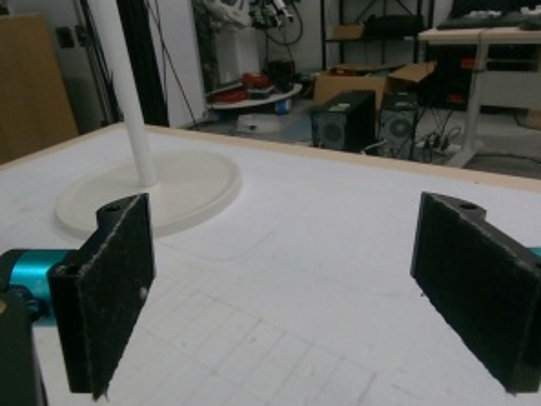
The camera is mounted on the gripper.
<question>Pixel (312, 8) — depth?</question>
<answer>Approx. 325.3 centimeters</answer>
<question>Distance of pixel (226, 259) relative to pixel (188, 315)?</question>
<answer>Approx. 6.6 centimeters</answer>
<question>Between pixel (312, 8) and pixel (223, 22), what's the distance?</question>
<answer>Approx. 85.4 centimeters</answer>
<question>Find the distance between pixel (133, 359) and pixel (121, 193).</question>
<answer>Approx. 23.4 centimeters</answer>
